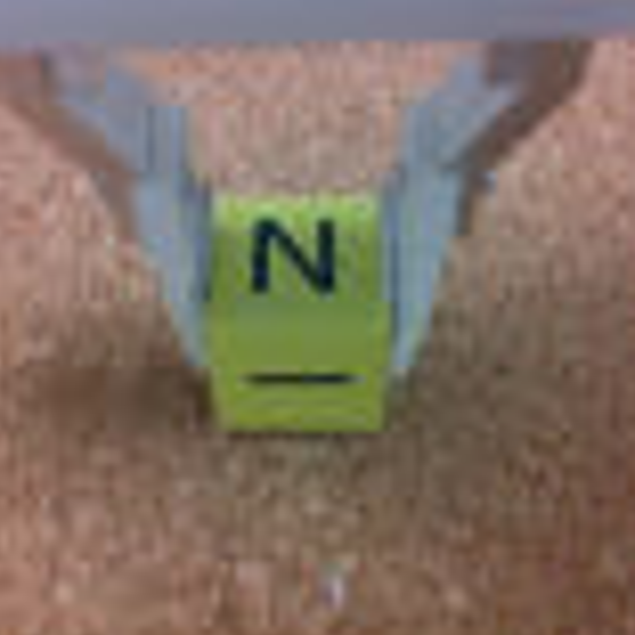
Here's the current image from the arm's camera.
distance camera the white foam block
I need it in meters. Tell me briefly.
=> I can't answer that: there isn't a white foam block in the photo.
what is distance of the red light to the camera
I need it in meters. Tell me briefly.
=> No red light in view, so I can't say.
